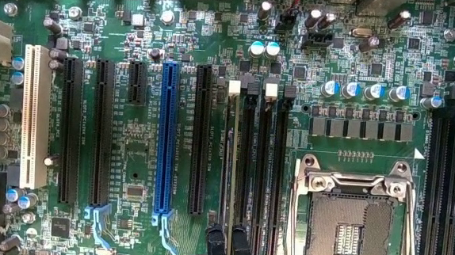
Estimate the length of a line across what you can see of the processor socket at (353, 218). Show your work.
True size ≈ 7.7 cm
Endpoints: (289, 205), (413, 231)
Size in pixels = √((413 − 289)² + (231 − 205)²) = 127 px
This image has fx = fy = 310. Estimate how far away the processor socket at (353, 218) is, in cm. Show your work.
Depth = focal length × true size ÷ size in pixels = 310 × 7.7 ÷ 127 = 18.8 cm
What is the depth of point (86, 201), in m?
0.201
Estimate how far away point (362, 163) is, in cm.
19.1
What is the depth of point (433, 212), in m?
0.187
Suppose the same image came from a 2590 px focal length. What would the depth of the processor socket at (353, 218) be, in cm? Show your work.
Depth = focal length × true size ÷ size in pixels = 2590 × 7.7 ÷ 127 = 157.0 cm
